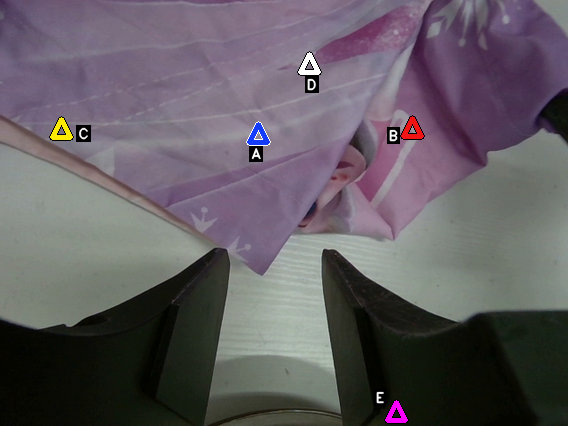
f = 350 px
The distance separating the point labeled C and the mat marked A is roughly 10 cm.
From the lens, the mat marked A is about 20 cm away.
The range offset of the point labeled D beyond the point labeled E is 15 cm.
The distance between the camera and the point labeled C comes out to 18 cm.
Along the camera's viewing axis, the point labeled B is 23 cm out.
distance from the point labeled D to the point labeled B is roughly 8 cm
